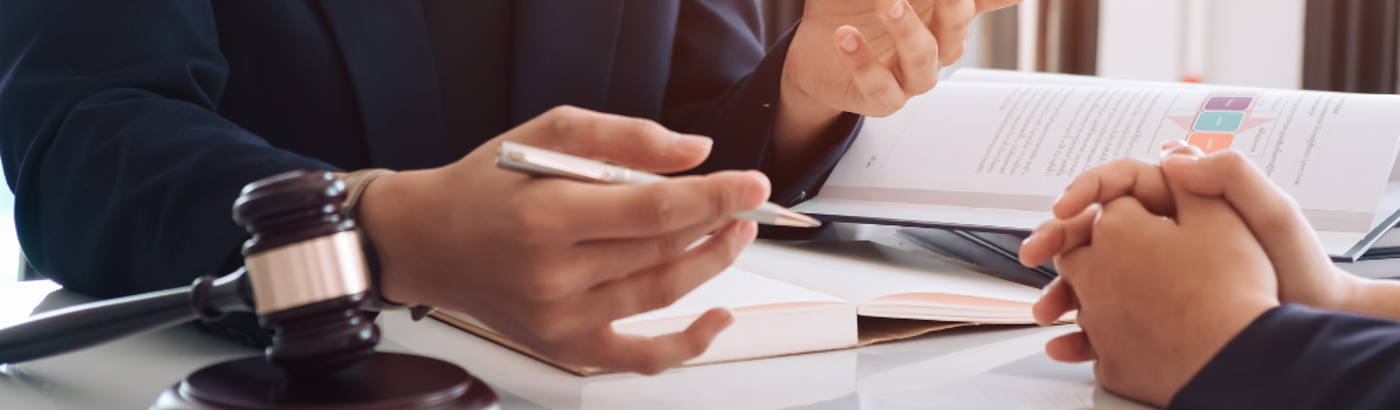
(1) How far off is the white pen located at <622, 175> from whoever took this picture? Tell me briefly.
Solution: About 54.7 centimetres.
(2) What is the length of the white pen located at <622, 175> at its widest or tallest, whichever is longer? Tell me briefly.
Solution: I make the white pen located at <622, 175> about 13.3 centimetres.
